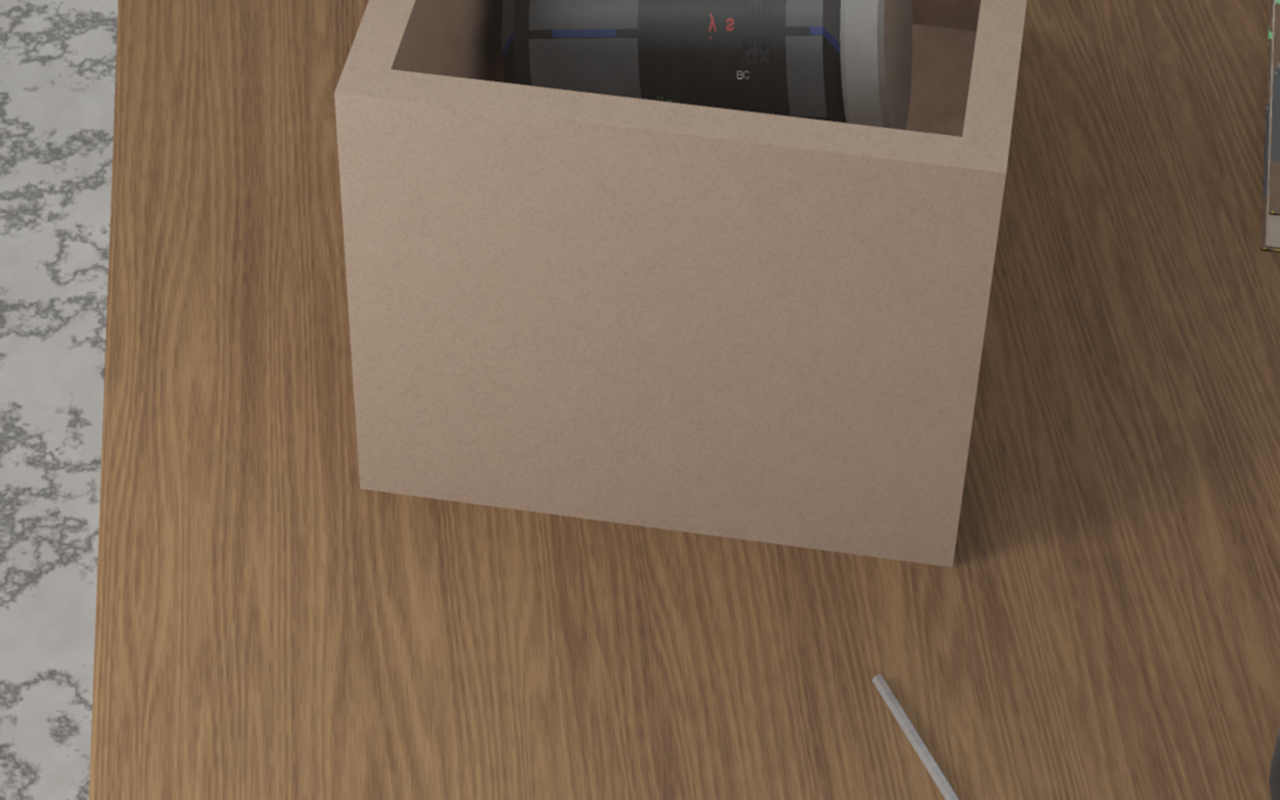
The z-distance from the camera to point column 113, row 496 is 101.6cm.
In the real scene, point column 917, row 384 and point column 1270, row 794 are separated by 16.6cm, point to point.
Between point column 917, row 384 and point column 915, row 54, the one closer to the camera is point column 917, row 384.
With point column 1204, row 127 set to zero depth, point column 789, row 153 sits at -27.7cm.
